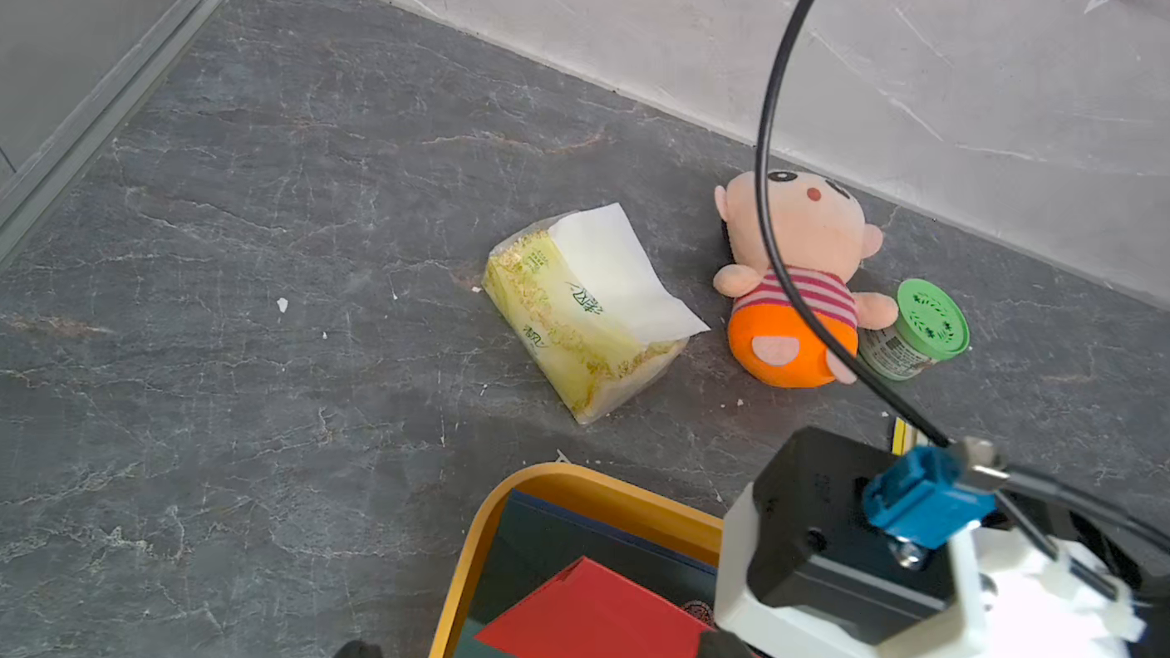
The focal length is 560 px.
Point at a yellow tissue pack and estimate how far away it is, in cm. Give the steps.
Location: (580, 315)
Edges: (533, 224), (649, 383)
Size in pixels = √((649 - 533)² + (383 - 224)²) = 197 px
Real size ≈ 13.0 cm
Distance from the camera = focal length · real size / size in pixels = 560 · 13.0 / 197 = 37.0 cm
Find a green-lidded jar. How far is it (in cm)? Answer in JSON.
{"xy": [928, 321], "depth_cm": 45.1}
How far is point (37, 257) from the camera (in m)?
0.34
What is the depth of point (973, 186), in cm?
61.1
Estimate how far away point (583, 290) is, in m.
0.38
